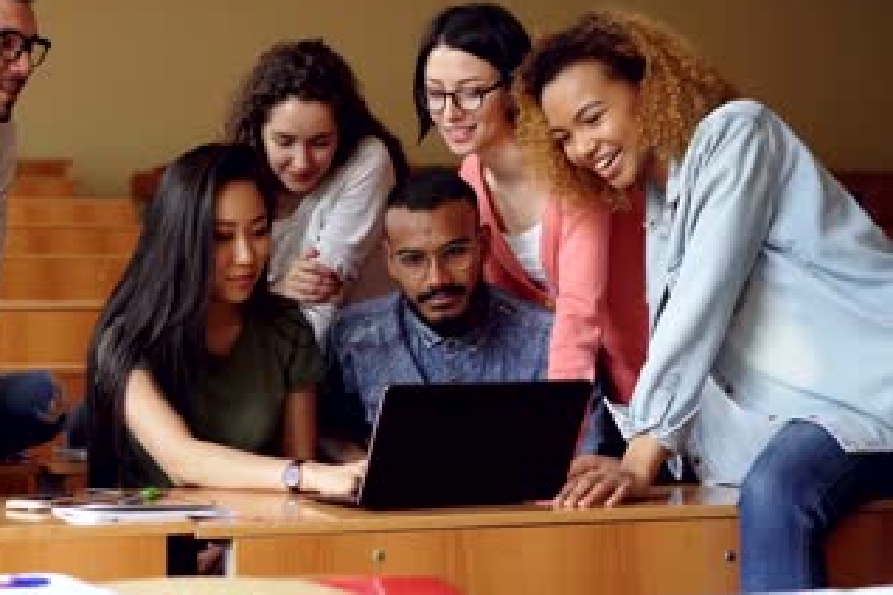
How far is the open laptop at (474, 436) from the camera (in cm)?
247.3
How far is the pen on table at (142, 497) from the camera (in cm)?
249.1
